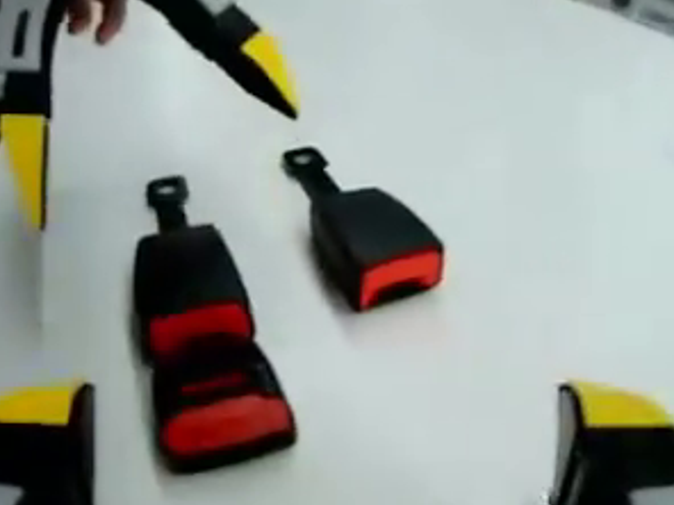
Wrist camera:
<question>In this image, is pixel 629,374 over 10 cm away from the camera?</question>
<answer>yes</answer>
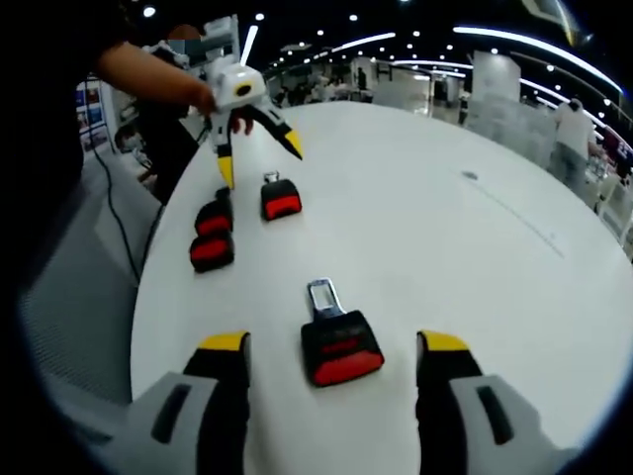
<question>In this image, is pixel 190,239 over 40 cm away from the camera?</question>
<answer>no</answer>
